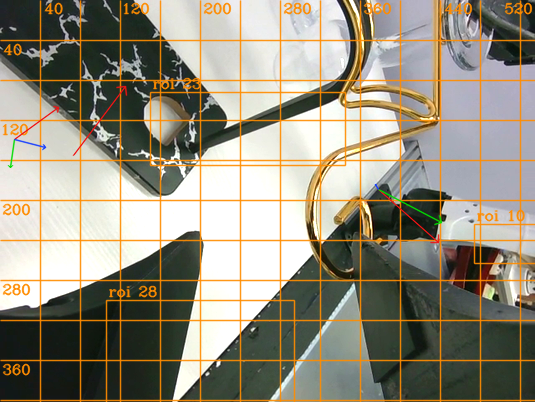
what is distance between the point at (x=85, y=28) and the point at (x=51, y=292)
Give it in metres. 0.253 metres
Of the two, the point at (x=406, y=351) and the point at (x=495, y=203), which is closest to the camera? the point at (x=406, y=351)
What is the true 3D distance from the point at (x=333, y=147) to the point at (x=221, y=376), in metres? 0.416 metres
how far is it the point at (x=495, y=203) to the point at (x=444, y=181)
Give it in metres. 0.129 metres
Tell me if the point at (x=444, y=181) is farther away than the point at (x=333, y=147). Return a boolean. true
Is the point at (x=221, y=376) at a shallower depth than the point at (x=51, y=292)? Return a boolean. false
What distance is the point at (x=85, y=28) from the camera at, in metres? 0.312 metres
